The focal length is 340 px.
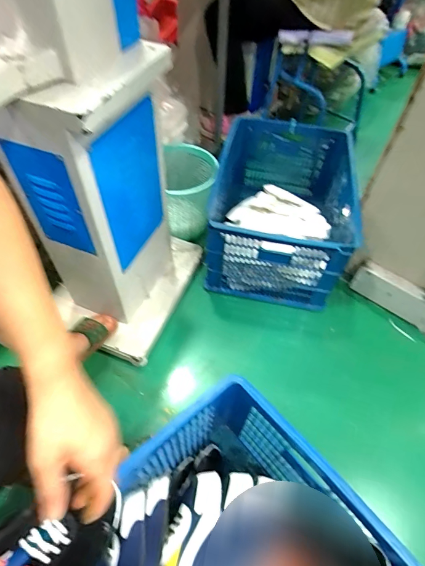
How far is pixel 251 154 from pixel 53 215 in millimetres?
987

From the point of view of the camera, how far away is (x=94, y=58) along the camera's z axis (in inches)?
21.97

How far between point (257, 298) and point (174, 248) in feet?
1.059

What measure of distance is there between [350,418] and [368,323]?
12.19 inches

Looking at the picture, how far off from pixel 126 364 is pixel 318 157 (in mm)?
1059

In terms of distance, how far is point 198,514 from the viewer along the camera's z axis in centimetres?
57.8

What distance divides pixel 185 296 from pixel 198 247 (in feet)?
0.650

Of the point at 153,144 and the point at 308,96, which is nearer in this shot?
the point at 153,144

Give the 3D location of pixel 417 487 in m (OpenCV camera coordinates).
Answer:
(0.545, 0.544, 0.909)

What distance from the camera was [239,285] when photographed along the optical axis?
1090 millimetres

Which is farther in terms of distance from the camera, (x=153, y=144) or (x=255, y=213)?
(x=255, y=213)

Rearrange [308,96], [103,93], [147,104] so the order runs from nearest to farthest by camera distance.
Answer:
[103,93] → [147,104] → [308,96]

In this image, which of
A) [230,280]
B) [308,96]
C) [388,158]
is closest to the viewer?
[388,158]

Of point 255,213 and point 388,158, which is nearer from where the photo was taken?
point 388,158

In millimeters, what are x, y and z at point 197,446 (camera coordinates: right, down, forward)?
(-37, 398, 833)

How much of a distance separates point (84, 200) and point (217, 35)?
100.7 centimetres

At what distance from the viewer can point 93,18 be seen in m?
0.568

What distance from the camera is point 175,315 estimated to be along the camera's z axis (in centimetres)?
102.4

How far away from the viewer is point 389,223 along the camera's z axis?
3.473 feet

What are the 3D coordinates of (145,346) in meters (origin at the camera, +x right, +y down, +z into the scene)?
(-0.187, 0.177, 0.951)

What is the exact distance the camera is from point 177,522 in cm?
58.9

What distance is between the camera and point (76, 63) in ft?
1.764

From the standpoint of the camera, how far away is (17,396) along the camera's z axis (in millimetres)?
387
